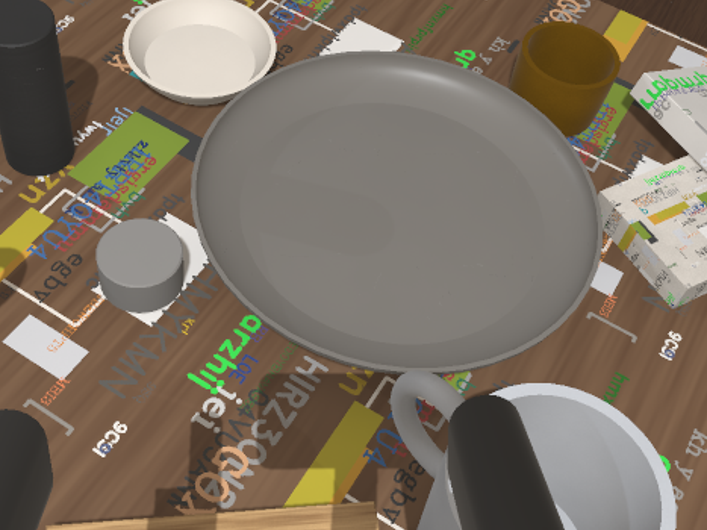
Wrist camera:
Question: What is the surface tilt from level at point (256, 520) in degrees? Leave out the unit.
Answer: 0

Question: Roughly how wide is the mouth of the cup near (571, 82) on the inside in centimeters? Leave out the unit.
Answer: 4.7

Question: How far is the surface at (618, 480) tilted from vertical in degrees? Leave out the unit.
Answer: 2

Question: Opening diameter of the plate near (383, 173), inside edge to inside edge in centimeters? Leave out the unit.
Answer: 19.7

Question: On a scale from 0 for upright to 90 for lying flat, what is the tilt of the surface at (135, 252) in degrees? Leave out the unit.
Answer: 90

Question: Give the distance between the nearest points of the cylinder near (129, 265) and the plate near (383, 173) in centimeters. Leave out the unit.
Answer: 0.8

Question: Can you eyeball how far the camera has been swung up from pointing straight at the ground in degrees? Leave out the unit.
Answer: 37

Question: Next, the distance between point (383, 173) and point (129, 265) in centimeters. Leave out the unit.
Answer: 14.5

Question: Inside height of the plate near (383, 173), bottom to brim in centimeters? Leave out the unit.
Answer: 1.6

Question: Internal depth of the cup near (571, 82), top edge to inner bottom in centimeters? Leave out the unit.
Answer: 3.5

